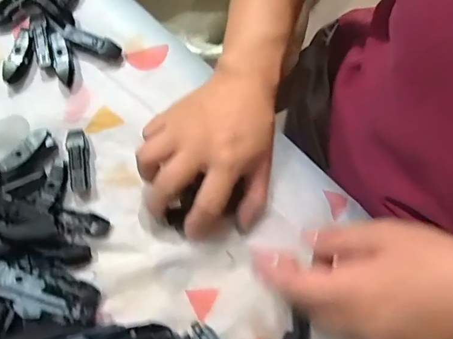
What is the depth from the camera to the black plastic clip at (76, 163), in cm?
34.7
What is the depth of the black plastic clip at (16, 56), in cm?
37.3
